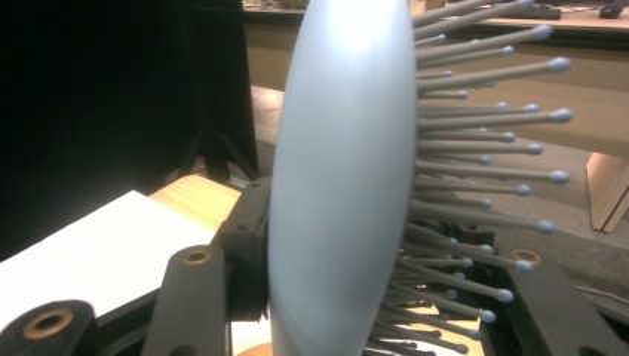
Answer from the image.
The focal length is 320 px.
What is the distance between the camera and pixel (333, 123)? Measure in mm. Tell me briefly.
The range from the camera to pixel (333, 123) is 57mm.
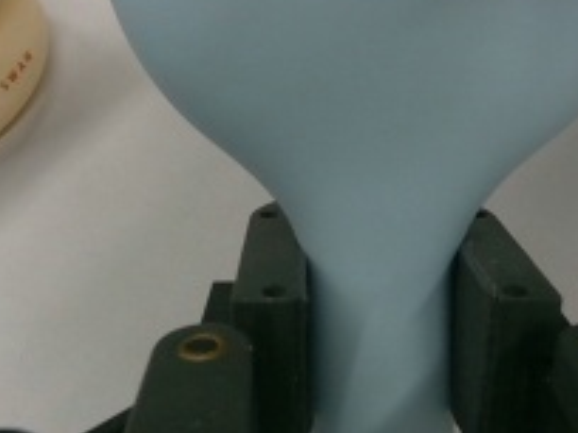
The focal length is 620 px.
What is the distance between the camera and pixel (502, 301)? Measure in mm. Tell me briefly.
The range from the camera to pixel (502, 301) is 69mm.
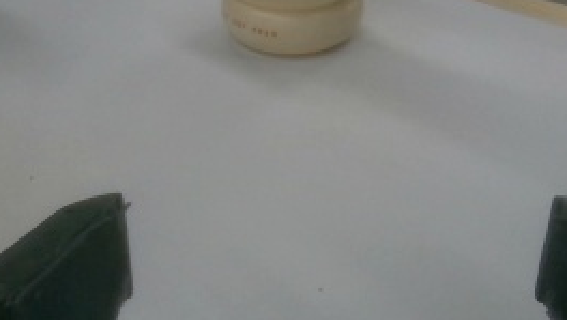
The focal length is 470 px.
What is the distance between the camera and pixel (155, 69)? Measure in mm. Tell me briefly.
The range from the camera to pixel (155, 69) is 323mm.
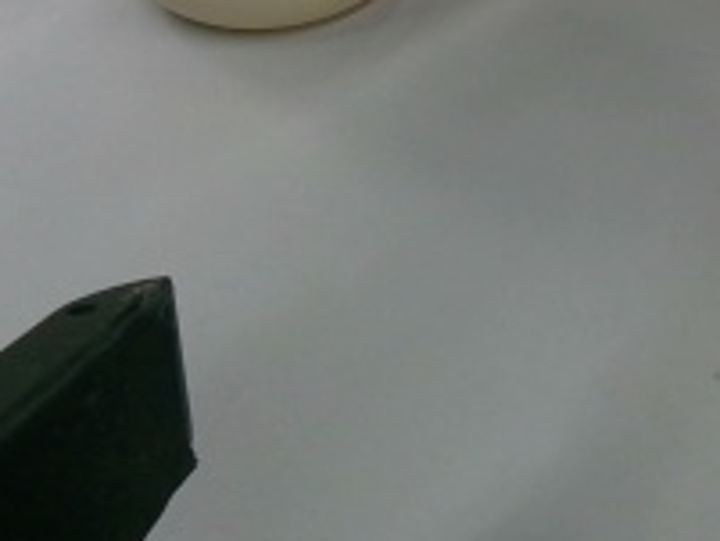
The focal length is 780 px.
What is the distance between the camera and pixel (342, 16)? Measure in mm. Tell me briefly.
The range from the camera to pixel (342, 16) is 278mm.
